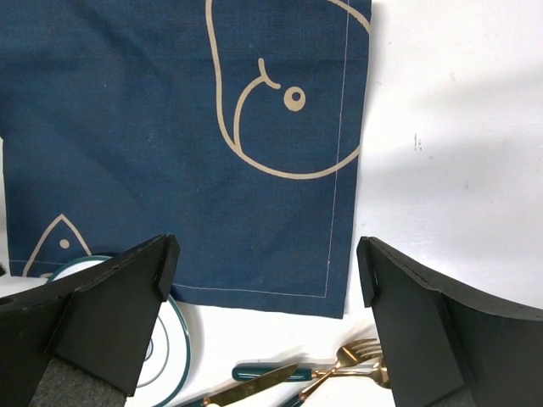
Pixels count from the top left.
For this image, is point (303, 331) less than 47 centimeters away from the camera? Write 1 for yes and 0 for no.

1

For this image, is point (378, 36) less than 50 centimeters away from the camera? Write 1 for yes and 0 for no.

1

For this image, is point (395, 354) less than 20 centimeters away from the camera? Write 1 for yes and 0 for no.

1

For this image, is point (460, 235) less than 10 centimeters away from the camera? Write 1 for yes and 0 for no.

0

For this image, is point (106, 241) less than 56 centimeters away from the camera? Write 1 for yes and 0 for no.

1

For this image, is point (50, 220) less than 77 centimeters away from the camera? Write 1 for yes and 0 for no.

1

